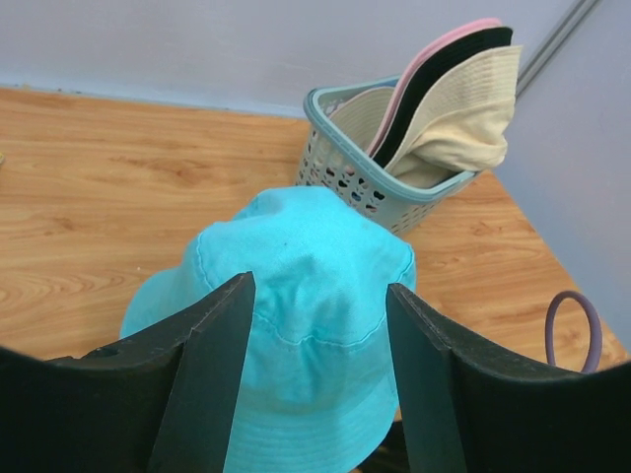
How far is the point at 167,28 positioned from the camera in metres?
0.554

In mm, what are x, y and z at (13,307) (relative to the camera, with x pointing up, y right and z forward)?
(-65, -294, 363)

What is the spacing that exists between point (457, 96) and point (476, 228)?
0.344 meters

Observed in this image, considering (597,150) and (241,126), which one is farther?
(597,150)

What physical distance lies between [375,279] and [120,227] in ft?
1.156

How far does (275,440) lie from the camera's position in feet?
0.822

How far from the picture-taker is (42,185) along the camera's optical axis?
45.3cm

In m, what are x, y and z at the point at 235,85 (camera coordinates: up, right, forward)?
(0.268, -0.149, 0.663)

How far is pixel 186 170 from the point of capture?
548 millimetres

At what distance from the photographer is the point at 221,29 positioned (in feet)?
1.900

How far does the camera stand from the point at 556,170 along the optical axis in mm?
801

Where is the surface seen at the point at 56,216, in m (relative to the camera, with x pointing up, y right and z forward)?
(0.027, -0.303, 0.435)

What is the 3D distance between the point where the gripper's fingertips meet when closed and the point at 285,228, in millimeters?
83

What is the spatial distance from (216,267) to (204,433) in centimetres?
13.7

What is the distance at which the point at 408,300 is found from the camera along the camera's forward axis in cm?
12.1

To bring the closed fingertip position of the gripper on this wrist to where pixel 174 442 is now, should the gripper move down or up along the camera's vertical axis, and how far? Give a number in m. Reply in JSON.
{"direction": "down", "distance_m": 0.021}

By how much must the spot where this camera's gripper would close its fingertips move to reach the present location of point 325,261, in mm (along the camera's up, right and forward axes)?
(6, 3, 67)

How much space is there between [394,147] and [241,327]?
33.2 cm

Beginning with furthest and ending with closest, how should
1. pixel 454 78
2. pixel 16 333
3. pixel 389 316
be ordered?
pixel 454 78
pixel 16 333
pixel 389 316

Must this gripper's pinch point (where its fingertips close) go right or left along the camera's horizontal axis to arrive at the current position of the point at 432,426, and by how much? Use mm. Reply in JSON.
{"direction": "right", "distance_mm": 26}

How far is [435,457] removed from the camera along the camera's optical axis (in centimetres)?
8.5

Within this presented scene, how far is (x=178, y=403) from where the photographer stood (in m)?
0.075

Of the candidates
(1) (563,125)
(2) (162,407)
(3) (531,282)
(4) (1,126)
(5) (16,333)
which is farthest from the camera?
(1) (563,125)

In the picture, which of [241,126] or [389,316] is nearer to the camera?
[389,316]

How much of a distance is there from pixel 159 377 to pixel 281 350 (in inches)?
6.24

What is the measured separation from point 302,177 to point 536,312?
0.448m

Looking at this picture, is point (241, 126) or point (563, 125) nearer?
point (241, 126)
